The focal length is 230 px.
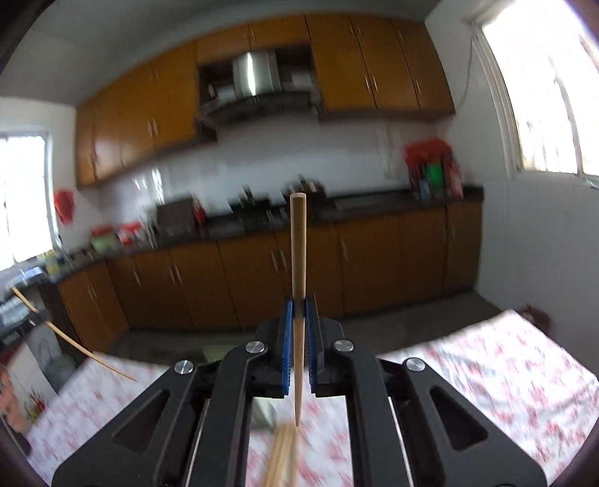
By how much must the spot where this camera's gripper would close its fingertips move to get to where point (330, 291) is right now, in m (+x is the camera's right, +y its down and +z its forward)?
(0.194, 0.265, 1.298)

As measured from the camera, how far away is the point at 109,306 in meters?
1.35

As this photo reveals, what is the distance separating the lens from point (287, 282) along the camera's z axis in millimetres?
1410

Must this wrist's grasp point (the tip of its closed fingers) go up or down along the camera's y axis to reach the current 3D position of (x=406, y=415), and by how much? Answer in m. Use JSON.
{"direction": "down", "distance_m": 0.018}

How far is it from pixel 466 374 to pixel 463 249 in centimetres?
138.1

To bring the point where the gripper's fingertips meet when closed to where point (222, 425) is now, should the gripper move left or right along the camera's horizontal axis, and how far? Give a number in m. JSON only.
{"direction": "left", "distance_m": 0.021}

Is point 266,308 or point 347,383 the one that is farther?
point 266,308

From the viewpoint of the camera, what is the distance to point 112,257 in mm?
1388

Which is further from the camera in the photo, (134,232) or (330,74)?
(134,232)

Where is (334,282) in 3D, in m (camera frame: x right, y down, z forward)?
(0.222, 0.244, 1.413)

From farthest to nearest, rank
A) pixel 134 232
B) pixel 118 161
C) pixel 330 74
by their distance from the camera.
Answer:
pixel 134 232, pixel 118 161, pixel 330 74

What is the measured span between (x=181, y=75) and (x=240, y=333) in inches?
78.18

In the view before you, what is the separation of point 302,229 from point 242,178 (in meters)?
1.82

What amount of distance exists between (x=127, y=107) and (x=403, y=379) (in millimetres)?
2237

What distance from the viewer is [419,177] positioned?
1624 millimetres

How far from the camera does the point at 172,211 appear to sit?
70.34 inches

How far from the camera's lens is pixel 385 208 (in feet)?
4.44

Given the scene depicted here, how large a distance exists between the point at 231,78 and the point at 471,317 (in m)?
2.62

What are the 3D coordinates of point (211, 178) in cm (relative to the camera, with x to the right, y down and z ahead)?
(-73.4, -53.9, 178.9)

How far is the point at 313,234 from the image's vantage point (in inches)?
52.67

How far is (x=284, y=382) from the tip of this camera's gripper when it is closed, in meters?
0.06

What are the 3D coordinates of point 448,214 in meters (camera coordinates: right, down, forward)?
(0.988, -0.190, 1.290)

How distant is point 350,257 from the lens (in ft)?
4.50

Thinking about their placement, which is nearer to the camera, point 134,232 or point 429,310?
point 429,310

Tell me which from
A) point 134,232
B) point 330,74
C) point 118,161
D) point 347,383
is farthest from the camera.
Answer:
point 134,232

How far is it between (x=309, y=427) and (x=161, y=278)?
150.8cm

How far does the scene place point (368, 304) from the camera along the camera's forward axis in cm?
145.5
